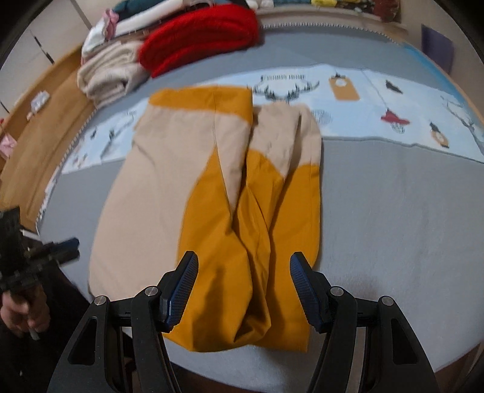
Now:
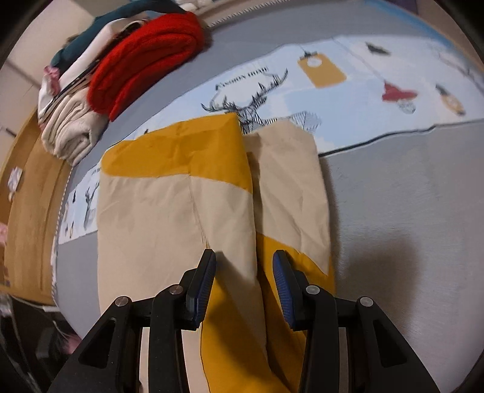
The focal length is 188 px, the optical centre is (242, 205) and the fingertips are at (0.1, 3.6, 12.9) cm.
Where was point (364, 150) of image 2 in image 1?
[355, 144]
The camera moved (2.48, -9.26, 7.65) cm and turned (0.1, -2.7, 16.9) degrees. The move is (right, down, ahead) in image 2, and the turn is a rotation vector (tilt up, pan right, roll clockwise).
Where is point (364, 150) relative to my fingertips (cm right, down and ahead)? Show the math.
Same point in image 1: (355, 144)
Lens distortion: too large to triangulate
Estimated depth ≈ 17.5 cm
Right of the camera ≈ 13.9 cm
Down from the camera ≈ -6.2 cm
From the fingertips = (right, down, depth) - fingertips = (13.9, -6.2, 17.5) - (0.1, 3.6, 12.9) = (13.8, -9.8, 4.6) cm
Between the fingers? no
